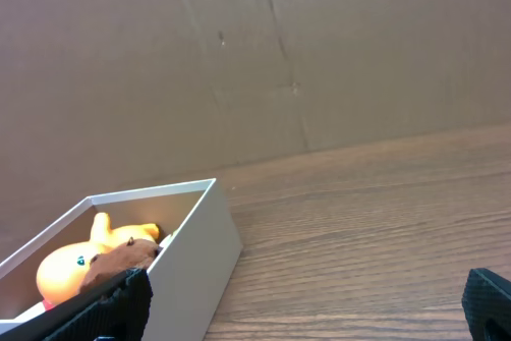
| fingers to the yellow toy at (64,266) forward along the approach axis (centimetres) | 16.3 |
| the yellow toy at (64,266) left or right of hand | left |
| fingertips → the box at (186,273) (centimetres) | 23.5 |
